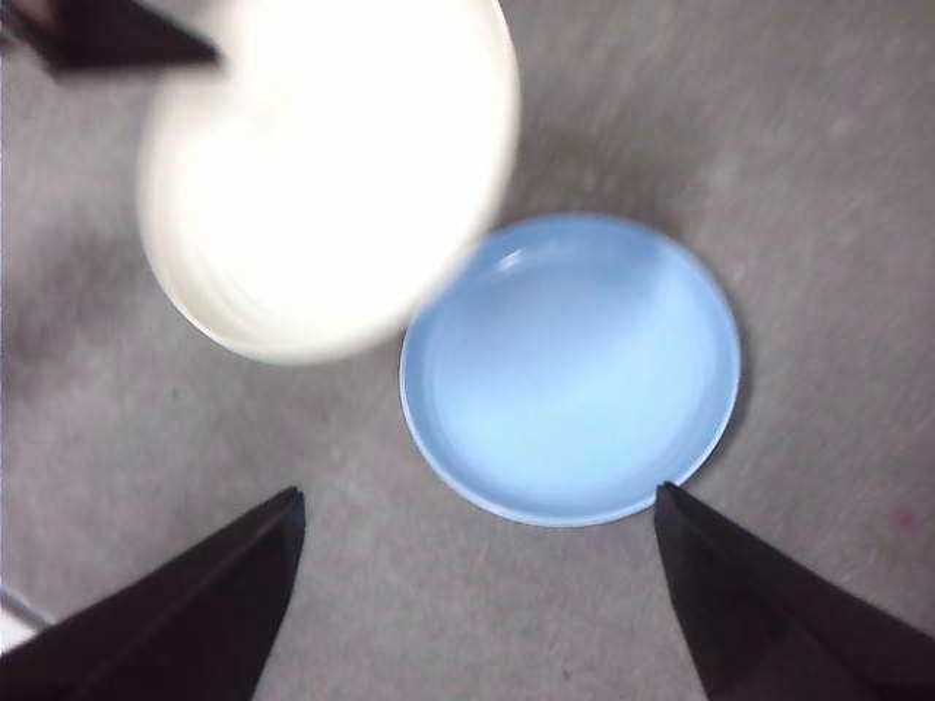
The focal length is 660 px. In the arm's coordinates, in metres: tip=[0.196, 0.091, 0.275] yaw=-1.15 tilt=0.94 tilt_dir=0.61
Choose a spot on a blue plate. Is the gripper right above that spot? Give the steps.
Blue plate: at (570, 376)
Going straight down, the gripper lands at: (595, 663)
Offset right in the image ≈ -0.001 m
Offset up in the image ≈ 0.160 m
Image right, in the arm's axes = (cos(yaw), sin(yaw)) = (cos(-1.15), sin(-1.15)) = (0.408, -0.913)
Image up, in the arm's axes = (-sin(yaw), cos(yaw)) = (0.913, 0.408)
Move = offset right × image right + offset up × image up = -0.001 × (0.408, -0.913) + 0.160 × (0.913, 0.408) = (0.146, 0.066) m
Goal = tip + move = (0.196, 0.091) + (0.146, 0.066) = (0.342, 0.157) m
Length of the move = √(0.146² + 0.066²) = 0.160 m
Lined up (within 0.02 m)? 0.160 ≥ 0.02, so no
